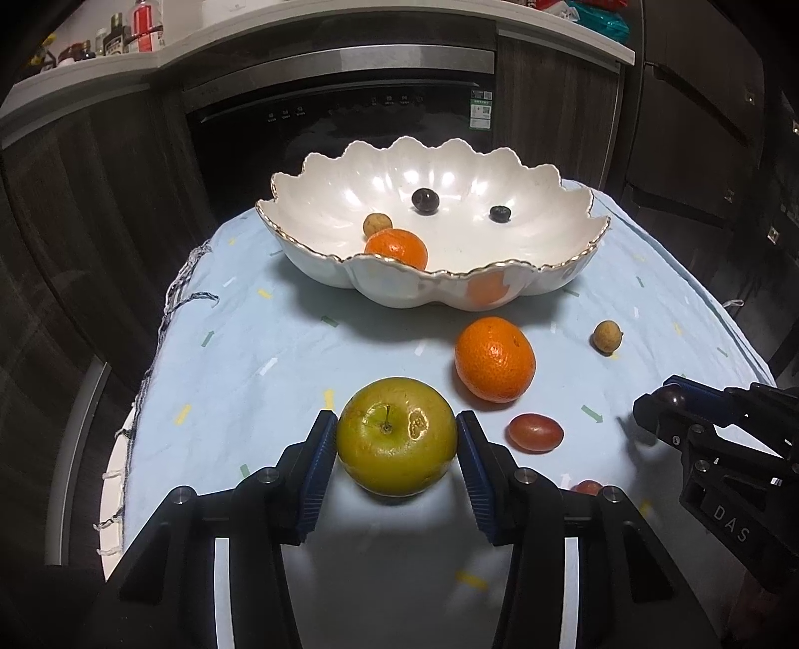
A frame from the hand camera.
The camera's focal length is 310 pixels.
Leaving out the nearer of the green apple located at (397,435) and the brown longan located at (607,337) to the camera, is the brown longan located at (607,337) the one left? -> Yes.
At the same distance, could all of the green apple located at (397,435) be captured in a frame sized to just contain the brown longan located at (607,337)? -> No.
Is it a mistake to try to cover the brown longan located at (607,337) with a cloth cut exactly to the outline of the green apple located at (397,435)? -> No.
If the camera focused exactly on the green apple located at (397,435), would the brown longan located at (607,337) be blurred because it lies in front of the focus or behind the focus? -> Behind the focus.
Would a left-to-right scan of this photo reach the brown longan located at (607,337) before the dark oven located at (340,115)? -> No.
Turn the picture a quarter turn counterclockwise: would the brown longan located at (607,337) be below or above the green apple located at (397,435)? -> Above.
